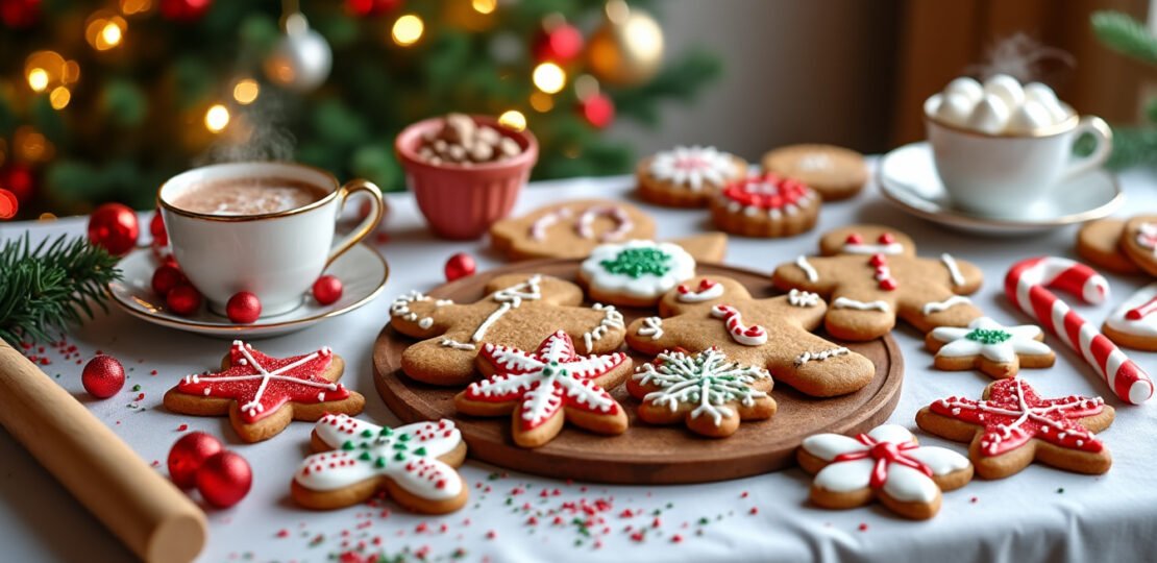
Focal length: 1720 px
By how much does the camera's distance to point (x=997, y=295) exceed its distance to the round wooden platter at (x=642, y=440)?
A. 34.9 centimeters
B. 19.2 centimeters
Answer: B
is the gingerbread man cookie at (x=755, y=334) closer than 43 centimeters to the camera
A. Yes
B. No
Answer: B
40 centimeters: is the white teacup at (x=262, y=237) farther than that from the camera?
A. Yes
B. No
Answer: A
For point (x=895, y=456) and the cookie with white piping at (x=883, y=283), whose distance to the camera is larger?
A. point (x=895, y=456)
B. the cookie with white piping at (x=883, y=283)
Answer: B
